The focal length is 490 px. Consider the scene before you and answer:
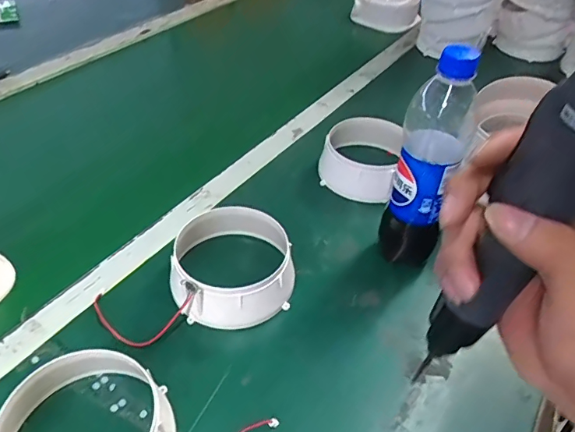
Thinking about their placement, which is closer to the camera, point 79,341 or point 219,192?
point 79,341

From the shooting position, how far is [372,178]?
0.60 meters

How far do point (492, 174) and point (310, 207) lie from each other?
392 mm

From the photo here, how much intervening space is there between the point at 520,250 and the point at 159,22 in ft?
3.15

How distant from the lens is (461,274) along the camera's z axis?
0.782 feet

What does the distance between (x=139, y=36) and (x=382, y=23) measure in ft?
1.73

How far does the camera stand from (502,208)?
207 millimetres

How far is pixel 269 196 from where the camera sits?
2.040ft

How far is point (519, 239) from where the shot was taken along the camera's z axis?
20.2 centimetres

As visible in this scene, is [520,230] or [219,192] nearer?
[520,230]

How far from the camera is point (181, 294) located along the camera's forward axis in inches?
19.24

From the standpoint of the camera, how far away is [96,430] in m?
0.40

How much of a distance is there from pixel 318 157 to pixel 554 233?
1.605ft

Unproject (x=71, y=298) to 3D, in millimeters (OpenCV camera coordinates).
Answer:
(-217, 83, 490)

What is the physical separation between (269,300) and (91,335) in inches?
6.61

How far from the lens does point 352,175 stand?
61.3 cm

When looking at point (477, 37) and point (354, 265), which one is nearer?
point (354, 265)

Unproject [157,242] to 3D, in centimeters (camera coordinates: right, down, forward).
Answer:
(-14.5, 2.9, 54.5)

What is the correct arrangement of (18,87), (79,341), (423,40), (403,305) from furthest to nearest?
(423,40) > (18,87) > (403,305) > (79,341)

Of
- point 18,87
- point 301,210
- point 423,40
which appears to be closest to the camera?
point 301,210

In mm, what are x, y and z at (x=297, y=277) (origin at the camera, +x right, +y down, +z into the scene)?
(10, 66, 520)

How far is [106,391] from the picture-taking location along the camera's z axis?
0.42 m

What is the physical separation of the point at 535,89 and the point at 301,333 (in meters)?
0.39
